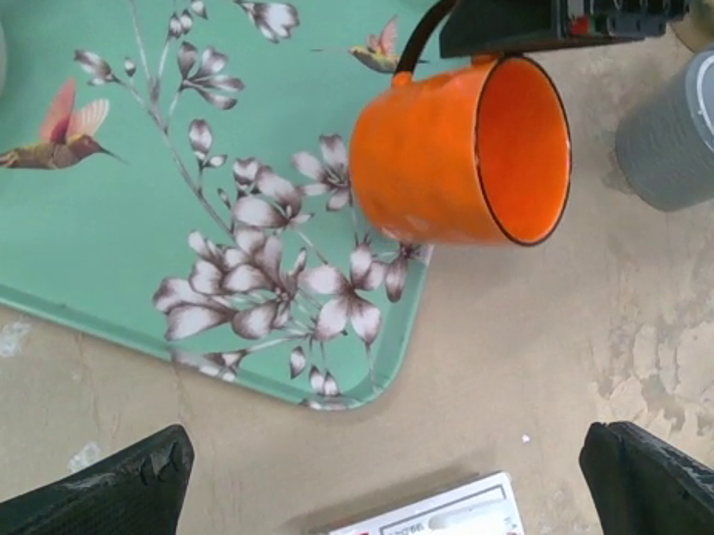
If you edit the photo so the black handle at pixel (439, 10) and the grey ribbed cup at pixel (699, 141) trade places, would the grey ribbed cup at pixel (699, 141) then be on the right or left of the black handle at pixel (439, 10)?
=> left
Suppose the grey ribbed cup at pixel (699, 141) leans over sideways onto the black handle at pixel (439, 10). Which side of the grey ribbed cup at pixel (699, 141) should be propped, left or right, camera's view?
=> left
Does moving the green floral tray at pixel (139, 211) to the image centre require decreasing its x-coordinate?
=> no
